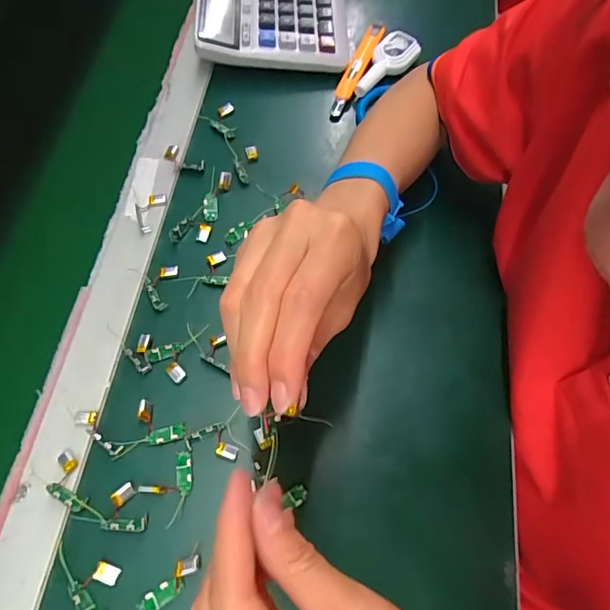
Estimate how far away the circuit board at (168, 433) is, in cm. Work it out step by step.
Opposite edges: (146, 440), (185, 429)
Real size: about 2.9 cm
Size in pixels = sqrt((185 - 146)^2 + (440 - 429)^2) = 41 px
Focal length: about 480 px
Depth = focal length * real size / size in pixels = 480 * 2.9 / 41 = 34.0 cm
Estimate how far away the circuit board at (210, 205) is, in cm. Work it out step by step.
Opposite edges: (210, 192), (210, 223)
Real size: about 2.8 cm
Size in pixels = 223 - 192 = 31 px
Depth = focal length * real size / size in pixels = 480 * 2.8 / 31 = 43.4 cm
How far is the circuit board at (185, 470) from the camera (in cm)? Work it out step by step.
Opposite edges: (183, 450), (184, 495)
Real size: about 3.1 cm
Size in pixels = sqrt((184 - 183)^2 + (495 - 450)^2) = 45 px
Depth = focal length * real size / size in pixels = 480 * 3.1 / 45 = 33.1 cm
